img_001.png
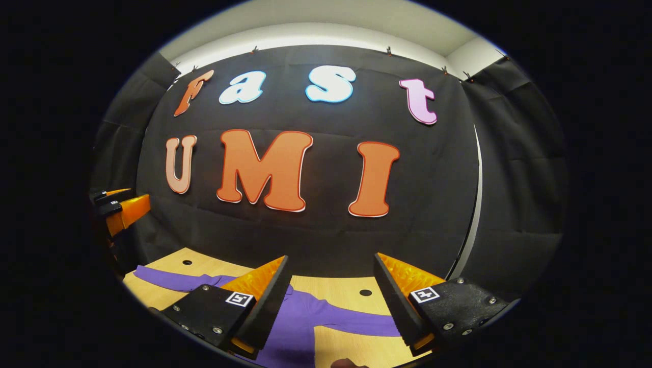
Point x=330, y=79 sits 49.1 cm from the camera.
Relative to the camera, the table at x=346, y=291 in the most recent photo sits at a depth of 56.6 cm.
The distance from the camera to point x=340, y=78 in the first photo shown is 49.1 cm.
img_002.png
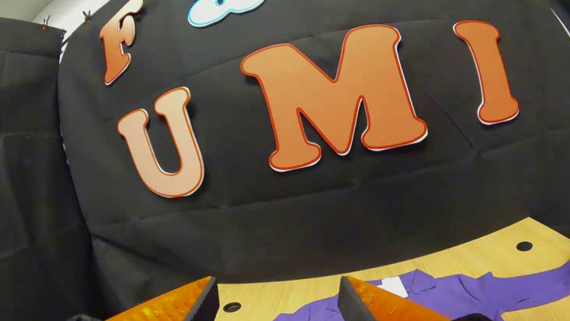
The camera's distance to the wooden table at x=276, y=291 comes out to 69.1 cm.
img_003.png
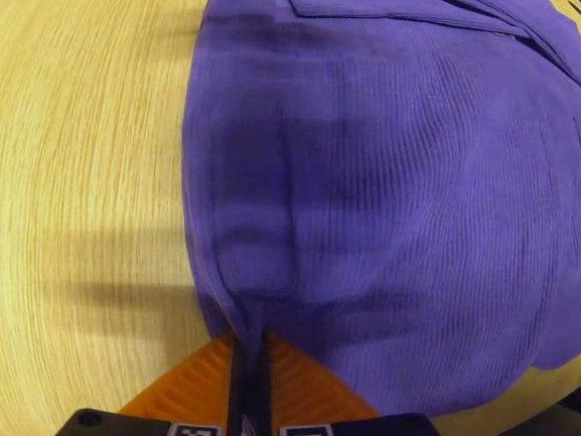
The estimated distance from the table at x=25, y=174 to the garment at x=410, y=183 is 21.6 cm.
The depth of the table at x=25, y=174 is 14.2 cm.
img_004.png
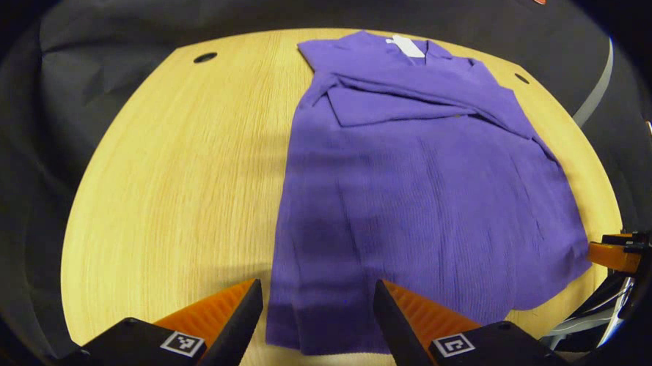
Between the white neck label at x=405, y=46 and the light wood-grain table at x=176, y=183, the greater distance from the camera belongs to the white neck label.
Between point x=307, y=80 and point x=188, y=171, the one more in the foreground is point x=188, y=171.
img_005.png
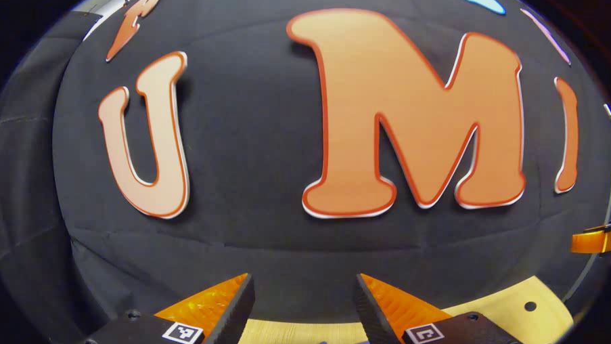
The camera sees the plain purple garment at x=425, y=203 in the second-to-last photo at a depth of 23.2 cm.
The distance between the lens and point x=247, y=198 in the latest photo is 30.5 cm.
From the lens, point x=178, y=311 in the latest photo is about 7.2 cm away.
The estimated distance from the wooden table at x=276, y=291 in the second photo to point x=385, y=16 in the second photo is 94.5 cm.
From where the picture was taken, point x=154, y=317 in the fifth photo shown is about 5.7 cm away.
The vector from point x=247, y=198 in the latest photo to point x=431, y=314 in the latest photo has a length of 27.9 cm.
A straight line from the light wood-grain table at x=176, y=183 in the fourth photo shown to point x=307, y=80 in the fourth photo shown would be 26.0 cm long.
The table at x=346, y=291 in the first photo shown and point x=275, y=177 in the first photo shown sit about 59.5 cm from each other.
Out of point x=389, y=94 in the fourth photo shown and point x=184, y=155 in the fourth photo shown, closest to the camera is point x=184, y=155 in the fourth photo shown.
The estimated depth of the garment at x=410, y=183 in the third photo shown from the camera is 15.2 cm.
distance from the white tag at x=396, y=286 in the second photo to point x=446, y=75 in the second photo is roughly 63.1 cm
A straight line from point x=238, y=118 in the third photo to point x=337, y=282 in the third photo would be 10.2 cm long.
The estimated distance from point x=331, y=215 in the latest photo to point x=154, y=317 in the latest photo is 25.0 cm.
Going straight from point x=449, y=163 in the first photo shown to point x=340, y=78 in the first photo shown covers 59.4 cm.
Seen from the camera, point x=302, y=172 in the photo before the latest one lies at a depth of 24.6 cm.
